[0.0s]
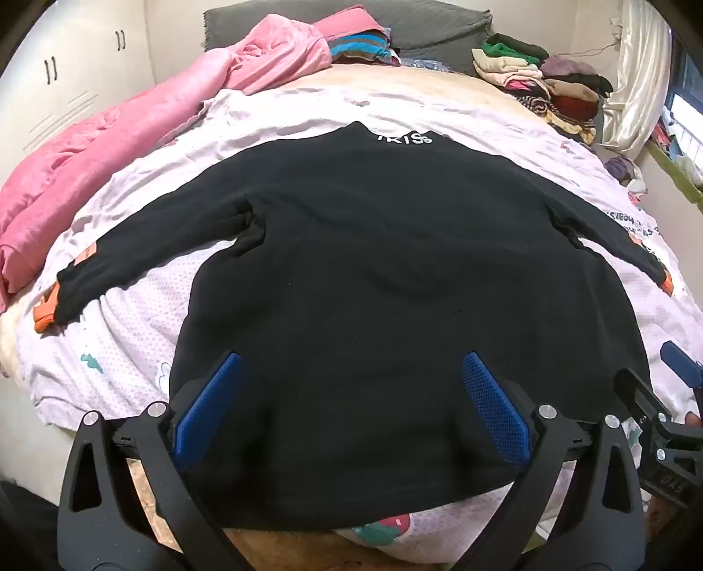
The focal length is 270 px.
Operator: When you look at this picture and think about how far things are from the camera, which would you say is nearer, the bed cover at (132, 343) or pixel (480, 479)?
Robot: Pixel (480, 479), it seems.
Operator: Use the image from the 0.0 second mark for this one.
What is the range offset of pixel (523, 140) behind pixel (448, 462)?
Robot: It's 36.5 centimetres deeper.
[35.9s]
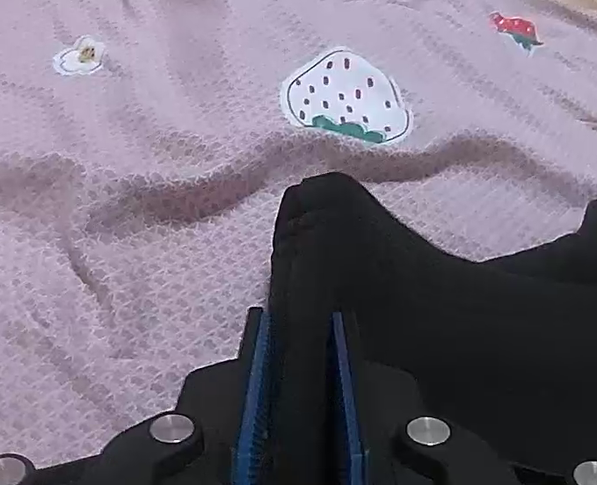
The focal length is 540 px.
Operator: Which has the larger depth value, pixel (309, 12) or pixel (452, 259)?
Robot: Pixel (309, 12) is further away.
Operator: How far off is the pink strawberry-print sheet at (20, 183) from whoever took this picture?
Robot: Roughly 16.4 centimetres from the viewpoint.
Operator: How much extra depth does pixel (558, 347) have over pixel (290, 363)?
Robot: Depth difference is 2.3 centimetres.
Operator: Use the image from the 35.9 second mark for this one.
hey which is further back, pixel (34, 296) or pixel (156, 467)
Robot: Pixel (34, 296), I'd say.
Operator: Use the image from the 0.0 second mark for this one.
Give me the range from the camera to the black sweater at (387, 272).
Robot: Maybe 20.5 centimetres.
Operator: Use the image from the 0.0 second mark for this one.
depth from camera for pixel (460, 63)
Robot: Depth: 138.2 centimetres.
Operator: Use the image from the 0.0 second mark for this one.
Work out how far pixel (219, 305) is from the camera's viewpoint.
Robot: It's about 16.0 centimetres away.
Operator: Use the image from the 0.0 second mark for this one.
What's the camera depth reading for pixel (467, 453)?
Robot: Close to 12.6 centimetres.
